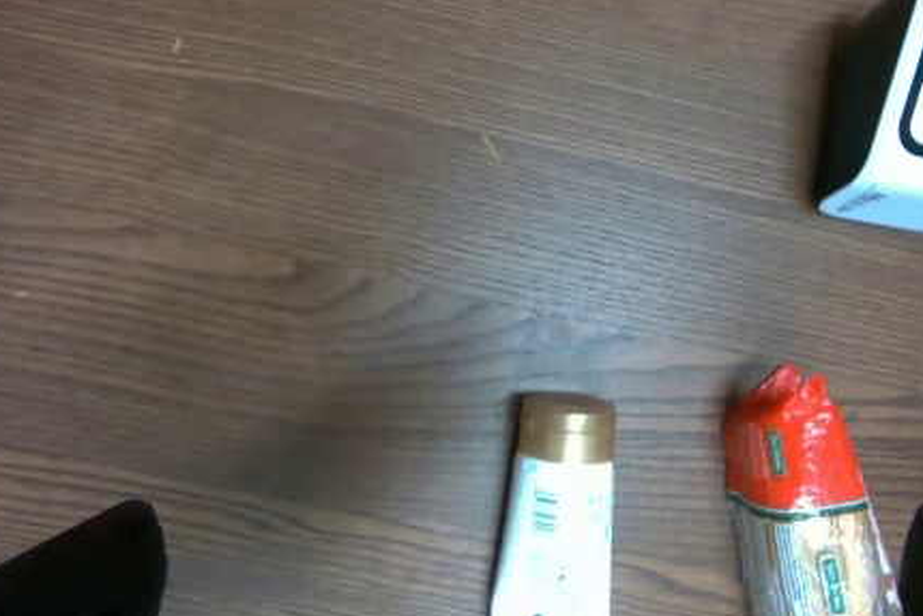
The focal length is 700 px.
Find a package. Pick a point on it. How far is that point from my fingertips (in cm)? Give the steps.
Where the fingertips would meet: pixel (515, 542), depth ≈ 9.5 cm
Package: pixel (812, 554), depth ≈ 35.4 cm
Forward = object depth − fingertip depth = 35.4 − 9.5 = 25.9 cm
Right of the fingertips ≈ 14.9 cm
Down from the fingertips ≈ 9.8 cm
Straight-line distance = √(forward² + right² + down²) = √(25.9² + 14.9² + 9.8²) = 31.4 cm
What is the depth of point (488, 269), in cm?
38.1
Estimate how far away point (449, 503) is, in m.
0.37
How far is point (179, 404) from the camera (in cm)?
35.6
